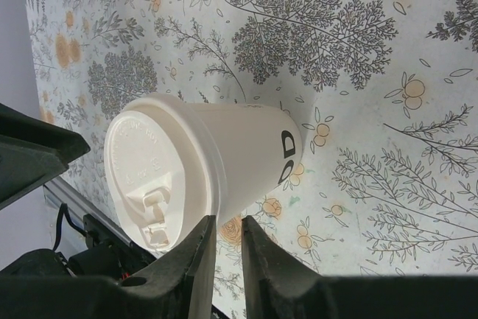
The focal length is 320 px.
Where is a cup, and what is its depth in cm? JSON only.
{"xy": [199, 156], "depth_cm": 15.4}
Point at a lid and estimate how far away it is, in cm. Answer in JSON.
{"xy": [156, 174], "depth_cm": 16.7}
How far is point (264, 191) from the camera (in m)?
0.203
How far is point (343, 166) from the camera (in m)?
0.220
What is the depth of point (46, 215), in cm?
70.1
